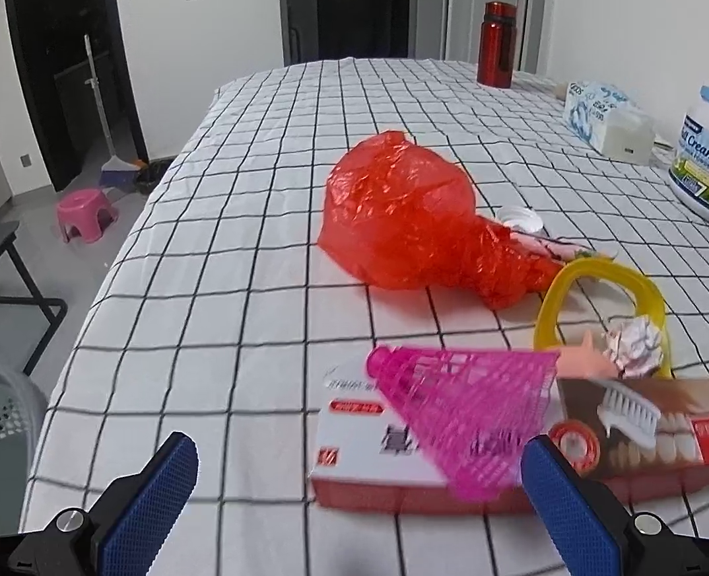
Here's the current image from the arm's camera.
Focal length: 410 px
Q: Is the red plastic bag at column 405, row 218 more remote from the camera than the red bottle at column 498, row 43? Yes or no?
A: no
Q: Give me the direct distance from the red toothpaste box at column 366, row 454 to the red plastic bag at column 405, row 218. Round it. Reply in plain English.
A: The estimated distance from the red plastic bag at column 405, row 218 to the red toothpaste box at column 366, row 454 is 12 cm.
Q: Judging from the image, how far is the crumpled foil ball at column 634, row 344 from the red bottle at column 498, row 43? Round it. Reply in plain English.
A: distance from the crumpled foil ball at column 634, row 344 to the red bottle at column 498, row 43 is roughly 73 cm
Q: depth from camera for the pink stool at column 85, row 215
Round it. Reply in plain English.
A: The camera sees the pink stool at column 85, row 215 at a depth of 163 cm.
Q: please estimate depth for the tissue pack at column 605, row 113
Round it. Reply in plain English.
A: Relative to the camera, the tissue pack at column 605, row 113 sits at a depth of 43 cm.
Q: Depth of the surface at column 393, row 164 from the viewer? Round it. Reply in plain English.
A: Looking through the camera, the surface at column 393, row 164 is about 22 cm away.
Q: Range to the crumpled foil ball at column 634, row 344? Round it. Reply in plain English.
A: The crumpled foil ball at column 634, row 344 sits 17 cm from the camera.
